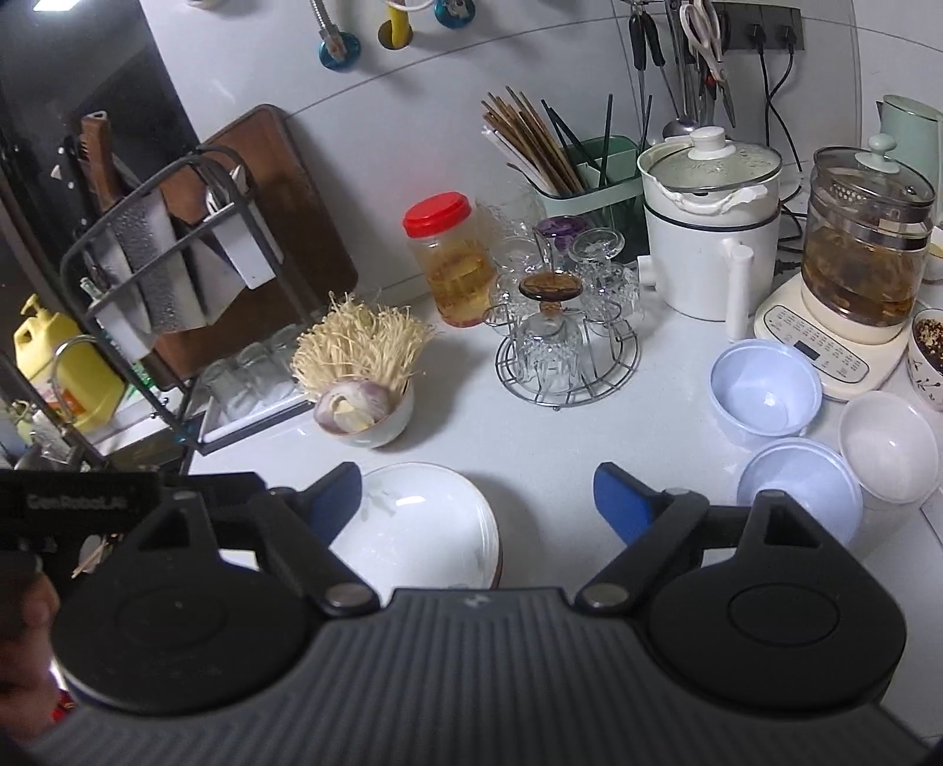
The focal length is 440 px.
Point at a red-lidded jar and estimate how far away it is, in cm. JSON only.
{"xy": [440, 230], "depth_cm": 52.8}
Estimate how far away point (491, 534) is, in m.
0.328
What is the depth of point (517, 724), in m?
0.034
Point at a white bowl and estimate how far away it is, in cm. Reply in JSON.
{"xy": [764, 386], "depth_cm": 38.3}
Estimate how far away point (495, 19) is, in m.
0.443
